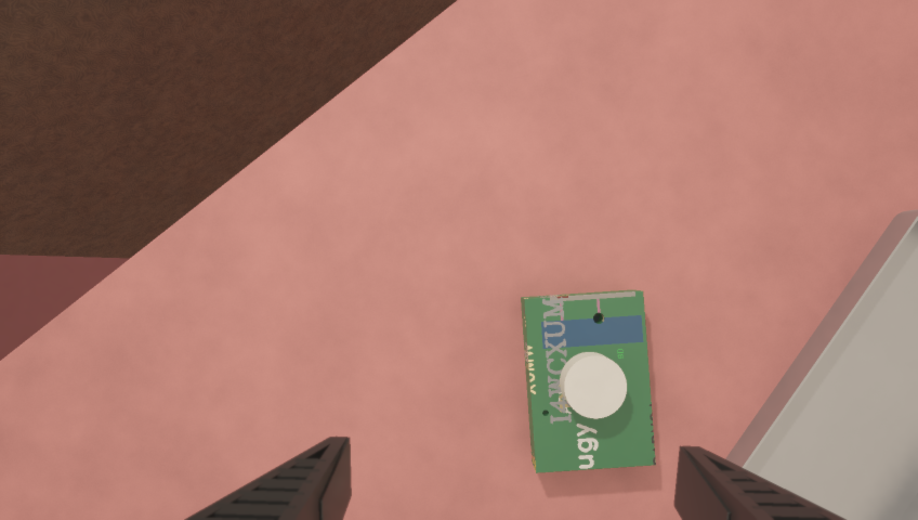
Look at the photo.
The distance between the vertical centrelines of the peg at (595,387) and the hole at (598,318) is 4.6 cm.
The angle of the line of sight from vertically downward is 1°.
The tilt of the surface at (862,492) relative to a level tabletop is 0°.
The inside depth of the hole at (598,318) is 1.3 cm.
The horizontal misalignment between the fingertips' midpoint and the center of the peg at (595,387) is 8.9 cm.
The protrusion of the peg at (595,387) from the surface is 1.6 cm.
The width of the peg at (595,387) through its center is 4.3 cm.
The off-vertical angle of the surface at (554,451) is 90°.
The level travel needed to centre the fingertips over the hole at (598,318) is 8.8 cm.
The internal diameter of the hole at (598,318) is 0.8 cm.
